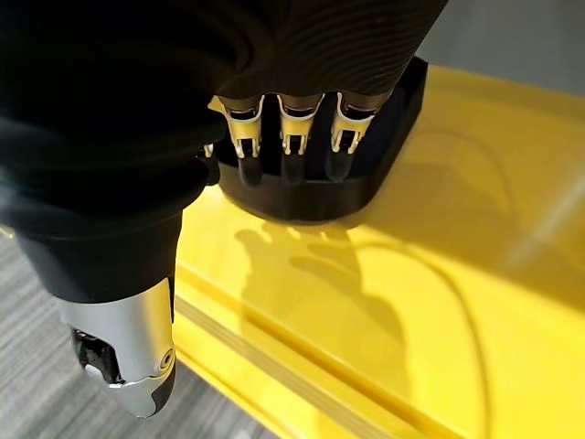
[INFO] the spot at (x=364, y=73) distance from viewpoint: 78 mm
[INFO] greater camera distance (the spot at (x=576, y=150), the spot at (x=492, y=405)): The spot at (x=576, y=150)
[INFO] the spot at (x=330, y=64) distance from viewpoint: 74 mm
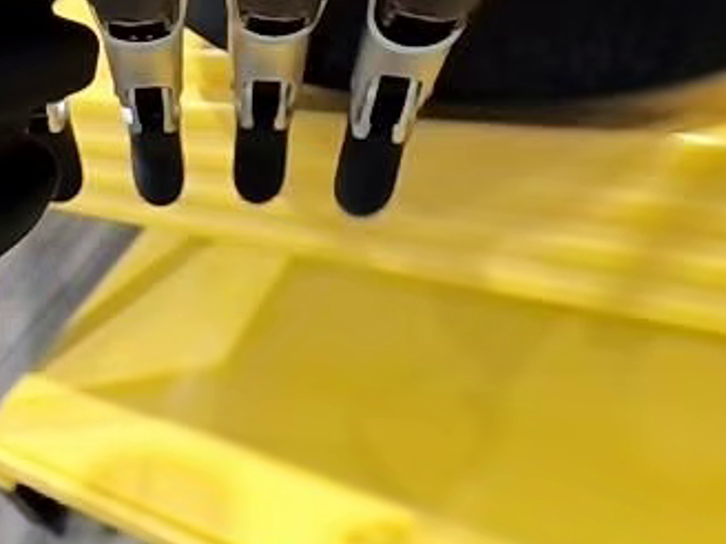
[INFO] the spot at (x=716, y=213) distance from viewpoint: 193 mm
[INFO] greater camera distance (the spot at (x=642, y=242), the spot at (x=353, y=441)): The spot at (x=353, y=441)
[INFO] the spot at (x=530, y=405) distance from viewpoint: 529 mm
